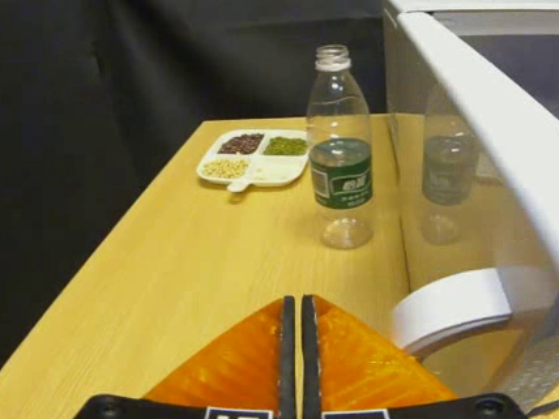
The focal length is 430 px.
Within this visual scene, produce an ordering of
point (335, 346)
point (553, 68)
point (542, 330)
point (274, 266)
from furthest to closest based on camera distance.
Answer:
point (553, 68) → point (274, 266) → point (335, 346) → point (542, 330)

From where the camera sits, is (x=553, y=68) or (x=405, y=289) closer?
(x=405, y=289)

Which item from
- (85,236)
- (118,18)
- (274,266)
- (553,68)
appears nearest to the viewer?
(274,266)

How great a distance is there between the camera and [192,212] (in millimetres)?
485

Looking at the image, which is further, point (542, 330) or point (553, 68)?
point (553, 68)

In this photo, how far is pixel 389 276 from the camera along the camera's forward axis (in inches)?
14.27

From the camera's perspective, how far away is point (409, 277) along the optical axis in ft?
1.157

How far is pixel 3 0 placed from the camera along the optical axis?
1.627 feet

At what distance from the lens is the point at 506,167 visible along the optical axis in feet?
0.340

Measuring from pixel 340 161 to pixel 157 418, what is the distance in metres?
0.301

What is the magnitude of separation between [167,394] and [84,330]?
0.283 meters

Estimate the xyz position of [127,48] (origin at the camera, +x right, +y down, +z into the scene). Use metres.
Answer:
(-0.300, -0.333, 0.706)

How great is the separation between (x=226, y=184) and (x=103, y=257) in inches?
7.52

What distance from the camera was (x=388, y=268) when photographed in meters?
0.371

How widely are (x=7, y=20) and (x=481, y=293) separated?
75.0 cm

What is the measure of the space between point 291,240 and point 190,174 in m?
0.216

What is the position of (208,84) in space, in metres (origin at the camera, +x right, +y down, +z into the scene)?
(-0.139, -0.264, 0.748)

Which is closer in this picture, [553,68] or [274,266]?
[274,266]

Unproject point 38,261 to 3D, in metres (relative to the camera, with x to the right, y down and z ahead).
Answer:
(-0.458, 0.138, 0.706)

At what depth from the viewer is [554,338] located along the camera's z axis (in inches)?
3.41

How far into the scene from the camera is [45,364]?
29.2cm

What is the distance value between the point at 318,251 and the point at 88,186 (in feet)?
1.818

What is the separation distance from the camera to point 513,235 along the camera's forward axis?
100mm
